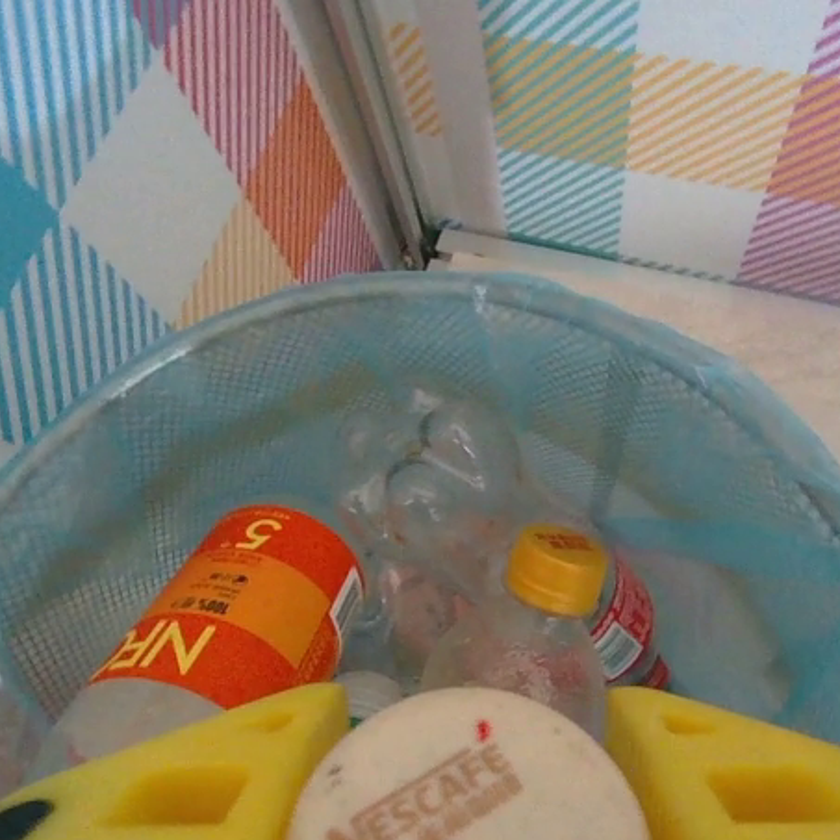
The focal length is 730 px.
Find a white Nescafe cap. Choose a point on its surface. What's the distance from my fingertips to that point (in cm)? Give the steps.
Where the fingertips would meet: pixel (477, 723), depth ~ 9.3 cm
White Nescafe cap: pixel (468, 807), depth ~ 6.3 cm
Ahead = object depth - fingertip depth = 6.3 - 9.3 = -3.0 cm
Right of the fingertips ~ -0.1 cm
Down from the fingertips ~ -0.4 cm
Straight-line distance = sqrt(ahead**2 + right**2 + down**2) = sqrt((-3.0)**2 + (-0.1)**2 + (-0.4)**2) = 3.0 cm
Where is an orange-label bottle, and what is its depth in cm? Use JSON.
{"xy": [232, 612], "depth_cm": 19.7}
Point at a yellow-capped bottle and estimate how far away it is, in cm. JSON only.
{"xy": [553, 572], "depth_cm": 22.1}
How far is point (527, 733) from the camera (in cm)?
6.9
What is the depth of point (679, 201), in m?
0.478
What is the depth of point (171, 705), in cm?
17.2
